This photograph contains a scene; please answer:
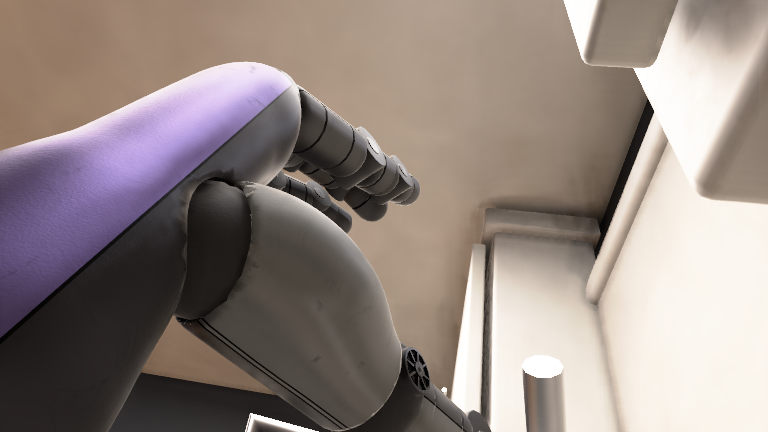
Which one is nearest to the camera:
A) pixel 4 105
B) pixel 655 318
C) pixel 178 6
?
pixel 655 318

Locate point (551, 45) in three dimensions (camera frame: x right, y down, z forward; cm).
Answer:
(52.1, -53.1, 149.5)

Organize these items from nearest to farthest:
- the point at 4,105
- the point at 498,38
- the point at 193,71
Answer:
the point at 498,38, the point at 193,71, the point at 4,105

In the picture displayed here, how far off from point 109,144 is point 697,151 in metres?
0.337

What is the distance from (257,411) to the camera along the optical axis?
3.281 meters

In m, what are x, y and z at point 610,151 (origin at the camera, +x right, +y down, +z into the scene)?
(0.799, -0.227, 1.694)

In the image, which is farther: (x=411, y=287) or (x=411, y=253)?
(x=411, y=287)

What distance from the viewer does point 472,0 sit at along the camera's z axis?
1.451 metres

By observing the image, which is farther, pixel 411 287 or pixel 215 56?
pixel 411 287

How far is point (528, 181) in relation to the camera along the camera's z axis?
183.7 centimetres

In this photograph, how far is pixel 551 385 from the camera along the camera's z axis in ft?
0.765

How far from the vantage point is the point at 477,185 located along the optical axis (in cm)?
189.2

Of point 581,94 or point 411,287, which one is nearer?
point 581,94

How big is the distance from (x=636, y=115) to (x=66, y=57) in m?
2.092

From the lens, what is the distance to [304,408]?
0.151 m

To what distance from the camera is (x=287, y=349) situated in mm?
133

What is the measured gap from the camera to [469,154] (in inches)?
71.10

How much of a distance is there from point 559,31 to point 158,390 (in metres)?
3.406

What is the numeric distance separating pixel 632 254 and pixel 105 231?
1.405m

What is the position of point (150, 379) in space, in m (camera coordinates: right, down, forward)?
(-1.690, 1.183, 3.477)

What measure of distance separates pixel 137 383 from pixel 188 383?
37.0 cm

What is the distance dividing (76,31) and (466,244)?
1729mm

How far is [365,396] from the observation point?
0.495 ft
